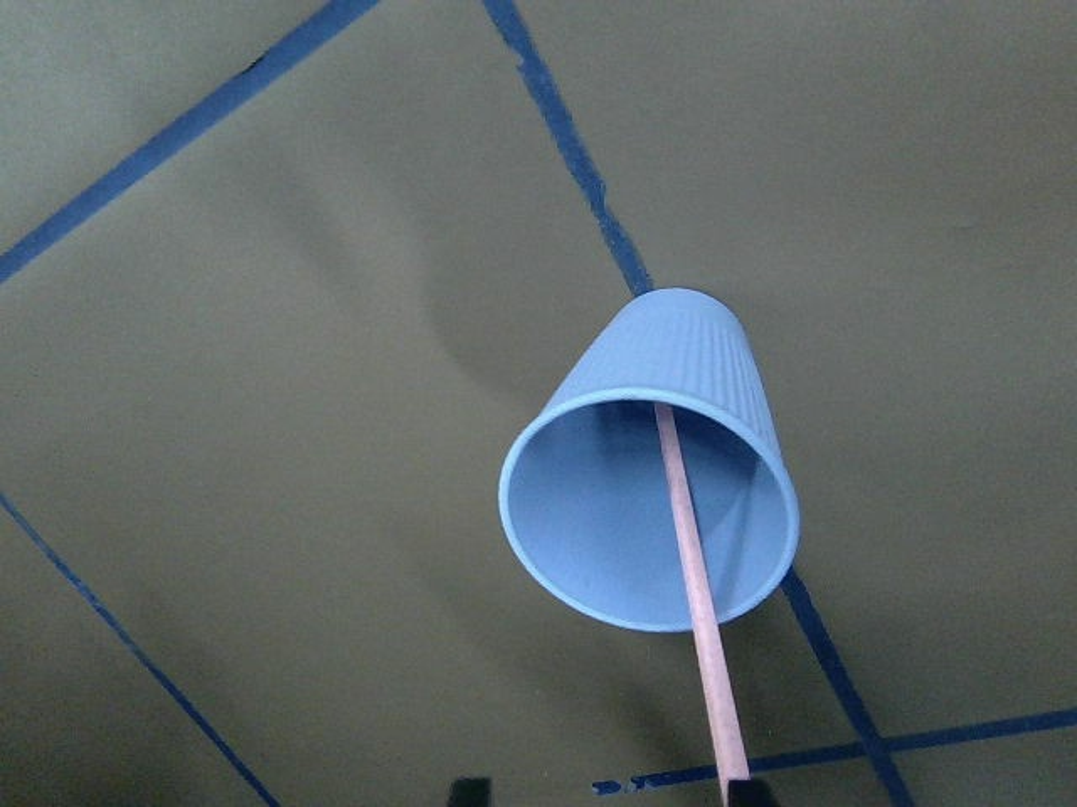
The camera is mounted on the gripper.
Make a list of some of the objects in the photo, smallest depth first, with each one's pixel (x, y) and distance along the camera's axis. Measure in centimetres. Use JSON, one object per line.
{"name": "pink stick", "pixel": [731, 760], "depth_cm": 15.8}
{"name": "light blue cup", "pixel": [586, 510], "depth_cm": 25.7}

